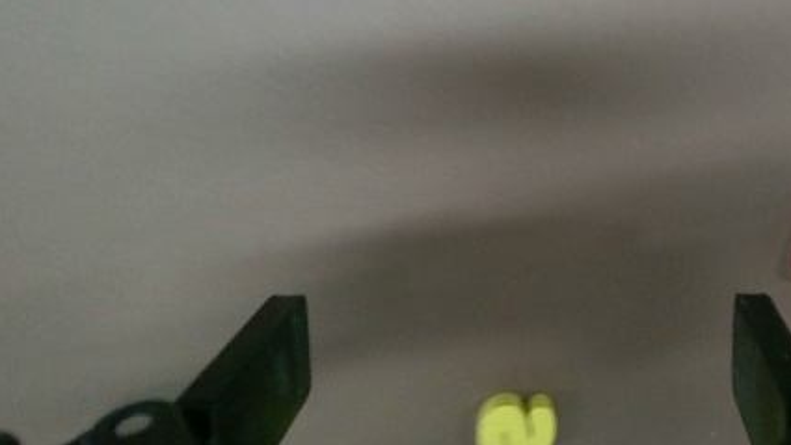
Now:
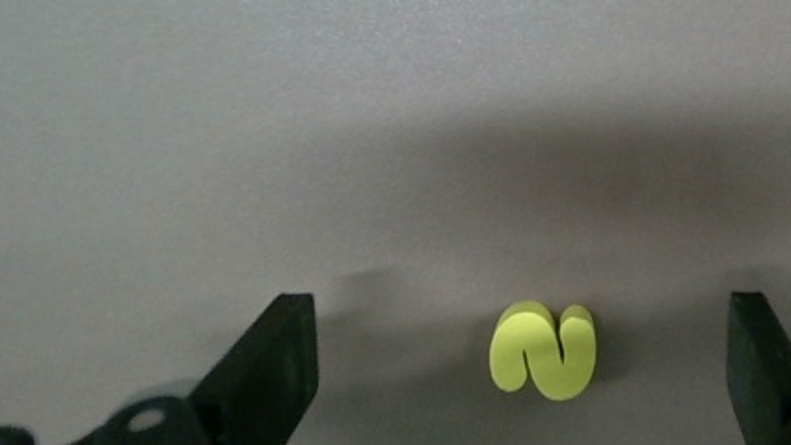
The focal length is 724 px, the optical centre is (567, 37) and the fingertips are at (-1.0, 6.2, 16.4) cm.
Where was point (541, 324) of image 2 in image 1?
[517, 412]
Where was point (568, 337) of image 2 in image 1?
[536, 420]
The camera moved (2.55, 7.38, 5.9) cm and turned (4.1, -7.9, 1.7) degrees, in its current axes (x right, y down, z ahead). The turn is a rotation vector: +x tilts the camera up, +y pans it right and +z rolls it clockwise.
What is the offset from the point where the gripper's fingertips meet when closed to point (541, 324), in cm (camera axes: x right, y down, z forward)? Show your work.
In image 1: (517, 412)
Lens distortion: small
Without the rotation = (517, 412) rotated by (-4.1, 7.9, -1.7) degrees = (629, 481)
Parallax in y = 481 − 324 = 157 px
Pixels from centre = 481 − 37 = 444 px
Depth = (focal length × move down − pixels from centre × move ahead) / parallax = (724 × 7.38 − 444 × 5.9) / 157 = (5343.12 − 2619.6) / 157 = 2723.52 / 157 = 17.3 cm
Right of the camera = (x − centre x) × depth / focal length = (541 − 567) × 17.3 / 724 = -0.6 cm
Down from the camera = (y − centre y) × depth / focal length = (324 − 37) × 17.3 / 724 = 6.9 cm
From the fingertips = (right, down, depth) − fingertips = (-0.6, 6.9, 17.3) − (-1.0, 6.2, 16.4) = (0.4, 0.7, 0.9) cm
Between the fingers? maybe
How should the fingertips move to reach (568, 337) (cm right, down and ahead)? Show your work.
In image 1: (536, 420)
Lens distortion: small
Without the rotation = (536, 420) rotated by (-4.1, 7.9, -1.7) degrees = (650, 490)
Parallax in y = 490 − 337 = 153 px
Pixels from centre = 490 − 37 = 453 px
Depth = (focal length × move down − pixels from centre × move ahead) / parallax = (724 × 7.38 − 453 × 5.9) / 153 = (5343.12 − 2672.7) / 153 = 2670.42 / 153 = 17.5 cm
Right of the camera = (x − centre x) × depth / focal length = (568 − 567) × 17.5 / 724 = 0.0 cm
Down from the camera = (y − centre y) × depth / focal length = (337 − 37) × 17.5 / 724 = 7.3 cm
From the fingertips = (right, down, depth) − fingertips = (0.0, 7.3, 17.5) − (-1.0, 6.2, 16.4) = (1.0, 1.1, 1.1) cm
Between the fingers? maybe
